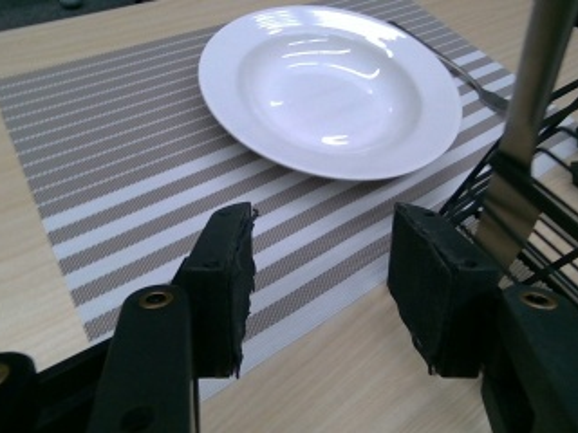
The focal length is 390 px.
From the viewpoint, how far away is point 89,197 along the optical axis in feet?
0.872

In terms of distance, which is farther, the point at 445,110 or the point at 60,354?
the point at 445,110

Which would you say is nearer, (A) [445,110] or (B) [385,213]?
(B) [385,213]

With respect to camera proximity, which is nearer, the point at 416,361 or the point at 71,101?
the point at 416,361

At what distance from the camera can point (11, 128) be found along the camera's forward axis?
29.0cm

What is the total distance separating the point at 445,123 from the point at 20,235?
307 mm

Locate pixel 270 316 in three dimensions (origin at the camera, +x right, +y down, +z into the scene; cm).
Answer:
(-1.1, 6.0, 23.6)

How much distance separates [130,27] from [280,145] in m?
0.221

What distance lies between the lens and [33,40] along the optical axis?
0.349 meters

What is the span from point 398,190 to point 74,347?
0.239 meters

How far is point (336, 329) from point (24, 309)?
0.590ft

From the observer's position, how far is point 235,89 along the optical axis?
0.995ft

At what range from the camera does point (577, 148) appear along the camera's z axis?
14.10 inches

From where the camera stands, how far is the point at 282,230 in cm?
27.0

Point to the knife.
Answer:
[521,136]

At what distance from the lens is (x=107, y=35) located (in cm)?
36.6

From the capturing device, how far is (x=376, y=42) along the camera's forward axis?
1.182 feet

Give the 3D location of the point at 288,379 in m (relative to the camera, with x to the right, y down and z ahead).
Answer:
(0.000, 0.091, 0.217)
